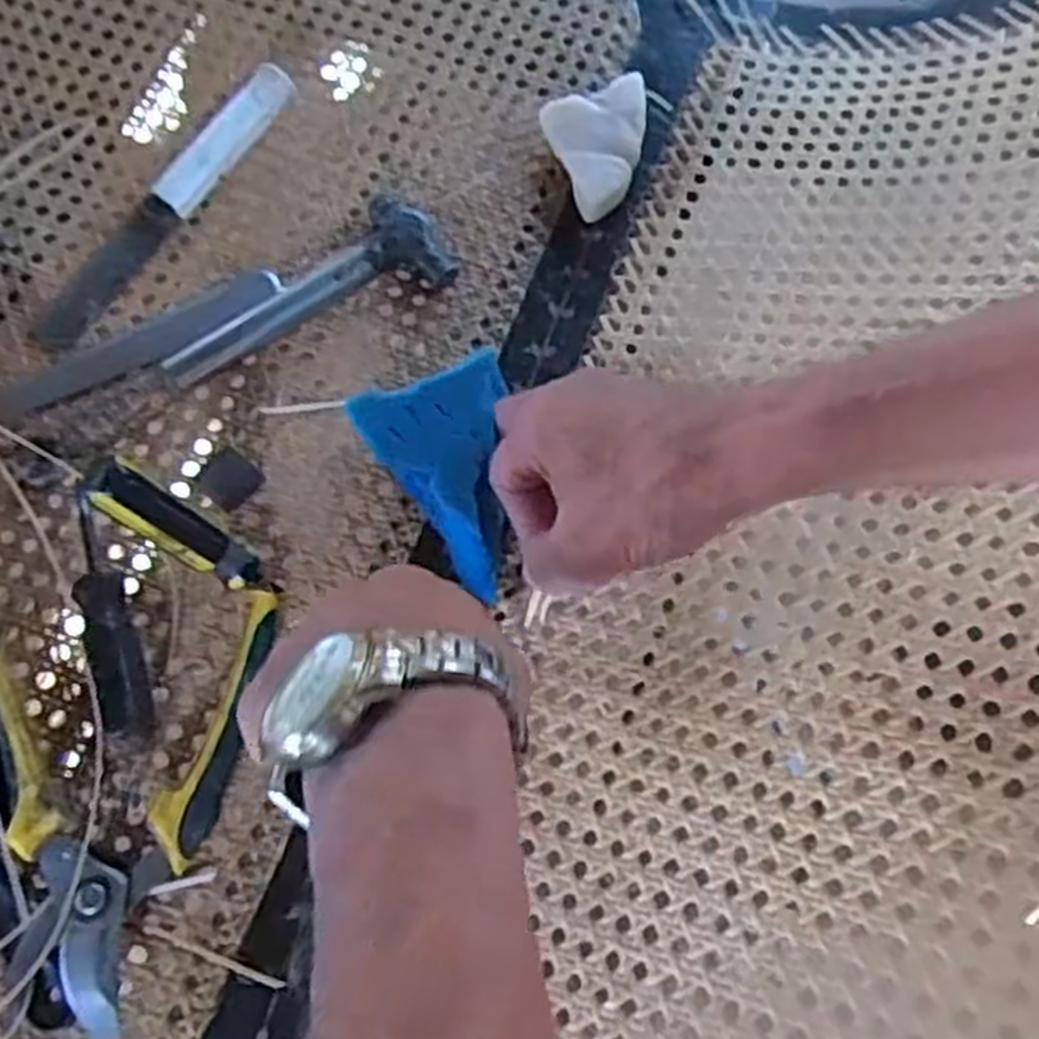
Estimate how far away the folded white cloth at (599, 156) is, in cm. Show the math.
Edge pixels: (552, 99), (597, 222)
True size across the line of sight ≈ 7.2 cm
Size in the image = √((597 − 552)² + (222 − 99)²) = 131 px
Focal length ≈ 960 px
Distance = focal length × true size / size in the image = 960 × 7.2 / 131 = 52.8 cm
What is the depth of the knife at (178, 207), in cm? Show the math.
Edge pixels: (286, 72), (40, 346)
True size across the line of sight ≈ 19.3 cm
Size in the image = √((286 − 40)² + (346 − 72)²) = 368 px
Distance = focal length × true size / size in the image = 960 × 19.3 / 368 = 50.3 cm
